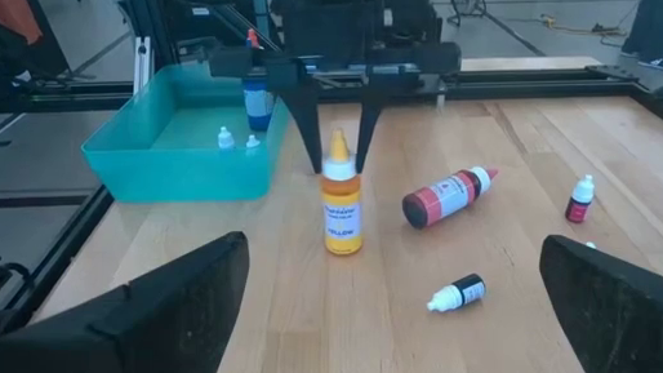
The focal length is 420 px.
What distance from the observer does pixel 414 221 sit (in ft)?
1.301

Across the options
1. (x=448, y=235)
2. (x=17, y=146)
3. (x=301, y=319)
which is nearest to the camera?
(x=301, y=319)

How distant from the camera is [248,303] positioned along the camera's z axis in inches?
13.34

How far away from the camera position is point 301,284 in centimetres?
35.2

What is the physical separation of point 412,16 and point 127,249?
445 millimetres

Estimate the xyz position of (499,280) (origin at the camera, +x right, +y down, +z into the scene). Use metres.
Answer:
(0.143, 0.080, 0.344)

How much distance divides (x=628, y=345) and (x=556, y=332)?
0.870 feet

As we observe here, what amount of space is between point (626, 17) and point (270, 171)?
14.578 ft

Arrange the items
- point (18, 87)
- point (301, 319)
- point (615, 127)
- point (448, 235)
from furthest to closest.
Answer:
point (18, 87)
point (615, 127)
point (448, 235)
point (301, 319)

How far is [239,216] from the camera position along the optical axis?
17.01 inches

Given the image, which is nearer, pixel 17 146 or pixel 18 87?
pixel 18 87

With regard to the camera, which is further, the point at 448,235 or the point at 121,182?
the point at 121,182

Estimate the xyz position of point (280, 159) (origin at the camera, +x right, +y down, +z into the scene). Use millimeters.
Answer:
(-62, -34, 523)

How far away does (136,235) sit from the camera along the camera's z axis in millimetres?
416

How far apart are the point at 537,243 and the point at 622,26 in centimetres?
415.1

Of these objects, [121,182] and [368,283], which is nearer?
[368,283]

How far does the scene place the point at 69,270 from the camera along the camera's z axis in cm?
38.1

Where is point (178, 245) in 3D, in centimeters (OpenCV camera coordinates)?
(-14.2, 5.6, 40.0)

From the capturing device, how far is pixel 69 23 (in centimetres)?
374.1

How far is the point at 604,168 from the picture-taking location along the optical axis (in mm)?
476

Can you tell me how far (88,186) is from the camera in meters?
1.970

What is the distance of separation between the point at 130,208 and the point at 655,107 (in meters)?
0.721

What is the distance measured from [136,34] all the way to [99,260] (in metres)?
0.349
